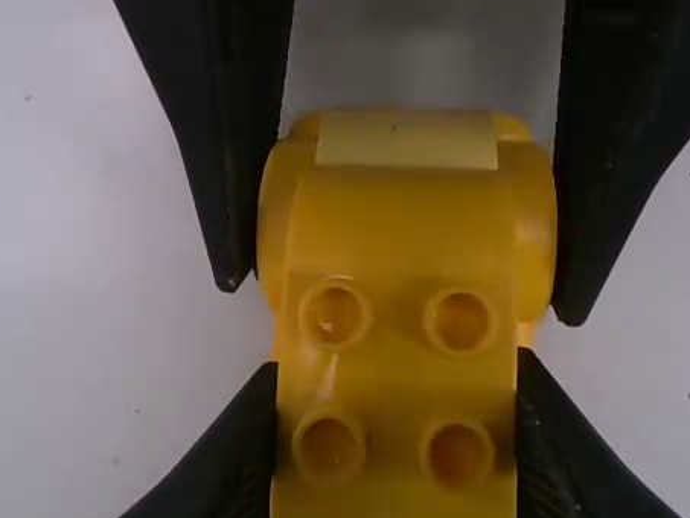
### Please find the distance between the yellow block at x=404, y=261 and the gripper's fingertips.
The yellow block at x=404, y=261 lies roughly 2.7 centimetres from the fingertips.

